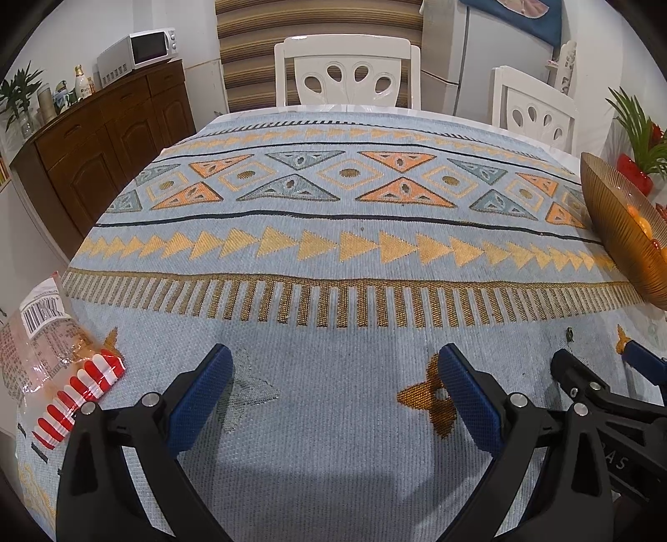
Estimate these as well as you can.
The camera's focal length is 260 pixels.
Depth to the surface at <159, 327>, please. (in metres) approximately 0.128 m
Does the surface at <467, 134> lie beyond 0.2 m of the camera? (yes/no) yes
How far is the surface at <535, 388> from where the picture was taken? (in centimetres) approximately 10.3 cm
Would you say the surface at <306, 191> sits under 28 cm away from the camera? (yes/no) yes
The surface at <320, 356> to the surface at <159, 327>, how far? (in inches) approximately 3.9 in
